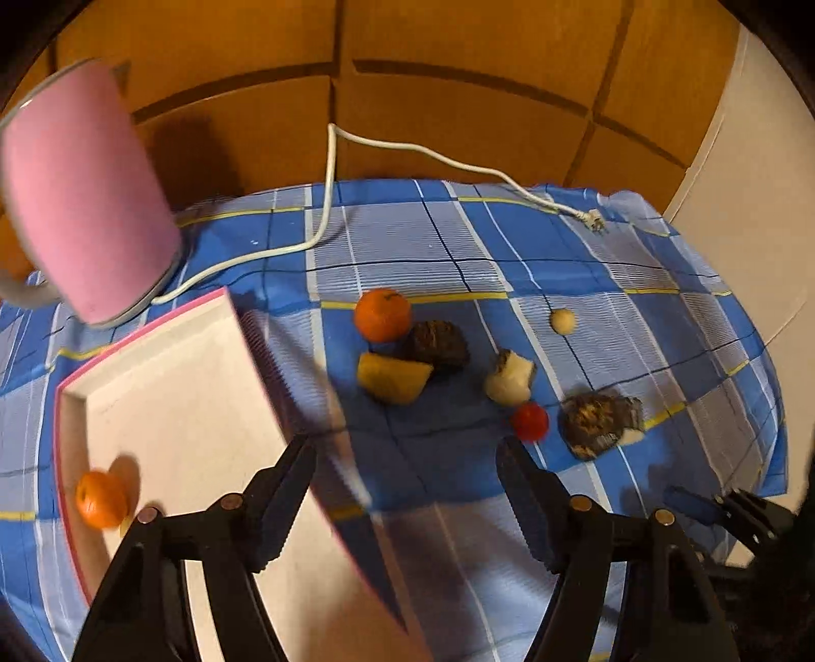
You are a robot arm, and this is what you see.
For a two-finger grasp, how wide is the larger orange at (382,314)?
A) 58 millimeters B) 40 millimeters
B
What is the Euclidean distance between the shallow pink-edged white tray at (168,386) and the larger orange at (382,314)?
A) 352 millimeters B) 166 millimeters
B
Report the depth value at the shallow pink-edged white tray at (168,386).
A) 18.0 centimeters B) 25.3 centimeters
A
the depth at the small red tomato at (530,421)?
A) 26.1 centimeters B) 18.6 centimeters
B
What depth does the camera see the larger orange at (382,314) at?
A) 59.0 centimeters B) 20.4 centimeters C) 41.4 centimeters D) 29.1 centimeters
B
